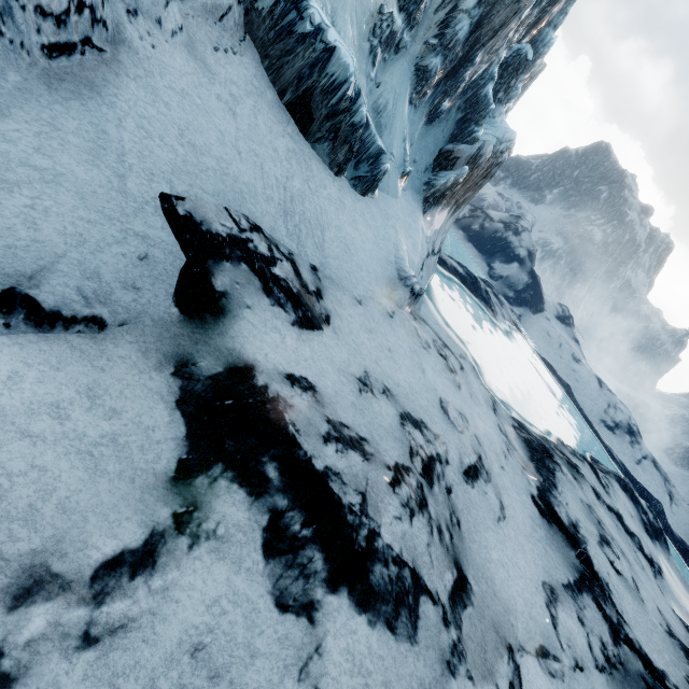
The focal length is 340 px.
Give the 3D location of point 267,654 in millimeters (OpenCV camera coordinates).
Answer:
(-534, 2148, 2391)

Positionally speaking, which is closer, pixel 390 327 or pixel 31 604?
pixel 31 604

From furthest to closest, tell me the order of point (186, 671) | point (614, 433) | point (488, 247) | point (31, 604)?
point (488, 247)
point (614, 433)
point (186, 671)
point (31, 604)

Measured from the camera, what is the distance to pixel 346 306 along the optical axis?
654cm

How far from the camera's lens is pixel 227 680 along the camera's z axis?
219 centimetres

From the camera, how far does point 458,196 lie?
47.8ft

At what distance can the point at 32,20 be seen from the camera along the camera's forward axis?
3084mm

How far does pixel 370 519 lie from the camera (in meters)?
3.50

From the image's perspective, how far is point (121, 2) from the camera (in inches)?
153

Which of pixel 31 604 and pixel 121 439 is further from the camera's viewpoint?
pixel 121 439

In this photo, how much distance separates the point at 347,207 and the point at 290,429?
5965 mm

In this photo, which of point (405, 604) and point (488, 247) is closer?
point (405, 604)

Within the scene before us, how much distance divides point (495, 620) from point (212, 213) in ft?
21.2

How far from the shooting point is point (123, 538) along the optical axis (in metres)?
2.26

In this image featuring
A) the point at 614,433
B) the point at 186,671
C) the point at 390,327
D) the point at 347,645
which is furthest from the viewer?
the point at 614,433

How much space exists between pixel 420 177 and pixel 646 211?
9520cm

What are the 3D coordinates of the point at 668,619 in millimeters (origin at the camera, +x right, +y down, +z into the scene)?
(8862, 7535, 9438)

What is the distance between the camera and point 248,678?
226 centimetres

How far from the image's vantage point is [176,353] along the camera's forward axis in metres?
3.34

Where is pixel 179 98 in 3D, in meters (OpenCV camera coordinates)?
(-2.11, -3.14, 4.40)

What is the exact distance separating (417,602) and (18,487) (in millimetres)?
3511

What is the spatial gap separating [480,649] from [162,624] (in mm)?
3723

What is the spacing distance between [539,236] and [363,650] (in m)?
84.0
